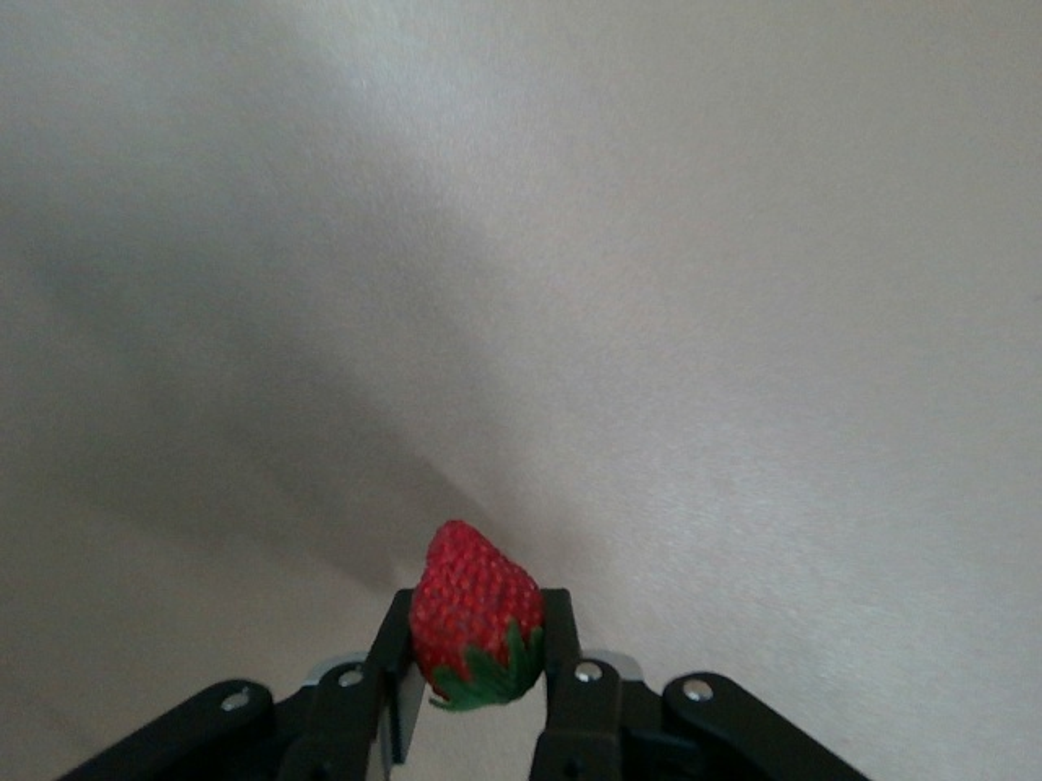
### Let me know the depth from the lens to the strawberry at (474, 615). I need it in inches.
5.1 in

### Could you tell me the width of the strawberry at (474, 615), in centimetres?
2.9 cm

